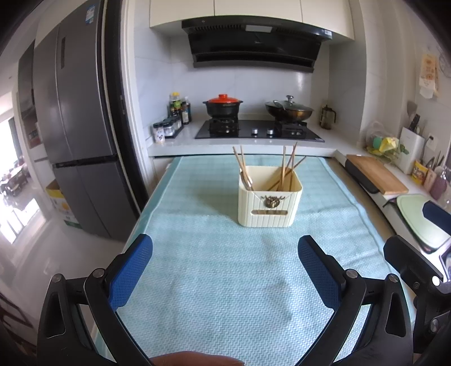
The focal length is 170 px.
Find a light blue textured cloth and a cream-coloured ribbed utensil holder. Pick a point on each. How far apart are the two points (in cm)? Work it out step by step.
Light blue textured cloth: at (220, 286), depth ≈ 33.5 cm
Cream-coloured ribbed utensil holder: at (262, 207), depth ≈ 43.3 cm
Gap across the image ≈ 19.4 cm
Depth gap = 43.3 - 33.5 = 9.8 cm
Total distance = √(gap across the image² + depth gap²) = √(19.4² + 9.8²) = 21.7 cm
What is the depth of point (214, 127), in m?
1.025
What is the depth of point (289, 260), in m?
0.374
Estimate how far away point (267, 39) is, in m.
0.808
